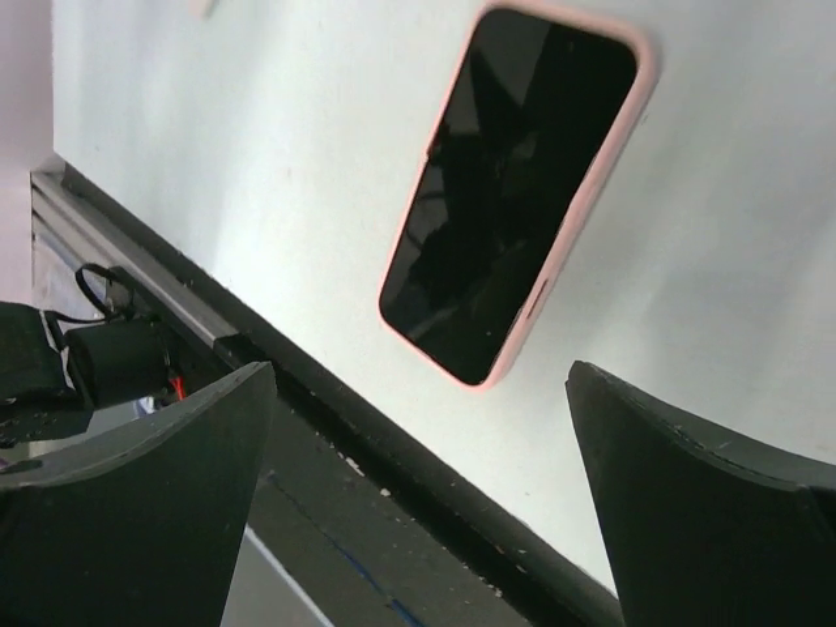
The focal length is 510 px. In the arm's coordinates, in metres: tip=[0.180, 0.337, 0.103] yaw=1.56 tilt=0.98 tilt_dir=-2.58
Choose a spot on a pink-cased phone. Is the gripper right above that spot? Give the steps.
Pink-cased phone: pixel (598, 25)
Spot straight below the gripper: (546, 338)
Offset right in the image ≈ 0.023 m
Offset up in the image ≈ 0.114 m
Image right, in the arm's axes = (cos(yaw), sin(yaw)) = (cos(1.56), sin(1.56)) = (0.011, 1.000)
Image up, in the arm's axes = (-sin(yaw), cos(yaw)) = (-1.000, 0.011)
Move = offset right · image right + offset up · image up = 0.023 · (0.011, 1.000) + 0.114 · (-1.000, 0.011) = (-0.114, 0.024) m
New position = tip + move = (0.180, 0.337) + (-0.114, 0.024) = (0.066, 0.361) m
Length of the move = √((-0.114)² + 0.024²) = 0.116 m
Lined up (within 0.02 m)? 0.116 ≥ 0.02, so no
